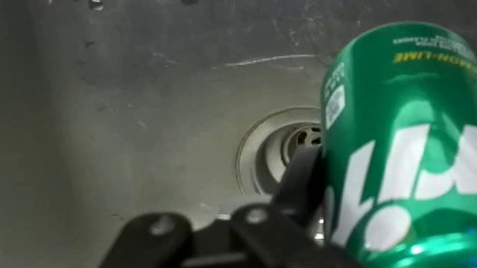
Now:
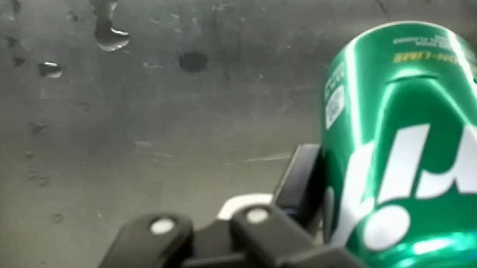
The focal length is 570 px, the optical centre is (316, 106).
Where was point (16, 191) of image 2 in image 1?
[74, 88]
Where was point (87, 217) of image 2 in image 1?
[121, 106]
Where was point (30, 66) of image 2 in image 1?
[83, 2]
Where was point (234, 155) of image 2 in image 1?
[218, 61]
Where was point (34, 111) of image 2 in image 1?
[86, 32]
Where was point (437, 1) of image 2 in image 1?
out of view
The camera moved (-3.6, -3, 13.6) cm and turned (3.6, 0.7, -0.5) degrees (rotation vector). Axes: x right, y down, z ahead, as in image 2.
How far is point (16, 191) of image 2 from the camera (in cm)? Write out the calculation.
Match in image 1: (74, 88)
Lens distortion: small
With the camera's turn undone = (74, 88) rotated by (-3.6, -0.7, 0.5) degrees = (66, 122)
Disparity in y = 122 - 191 = -69 px
Pixels from centre = 122 - 106 = 16 px
Depth = (focal length * move down - pixels from centre * move ahead) / disparity = (570 * (-3) - 16 * 13.6) / (-69) = (-1710 - 217.6) / (-69) = -1927.6 / (-69) = 27.9 cm
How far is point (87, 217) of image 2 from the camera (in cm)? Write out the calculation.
Match in image 1: (121, 106)
Lens distortion: small
With the camera's turn undone = (121, 106) rotated by (-3.6, -0.7, 0.5) degrees = (113, 140)
Disparity in y = 140 - 217 = -77 px
Pixels from centre = 140 - 106 = 34 px
Depth = (focal length * move down - pixels from centre * move ahead) / disparity = (570 * (-3) - 34 * 13.6) / (-77) = (-1710 - 462.4) / (-77) = -2172.4 / (-77) = 28.2 cm
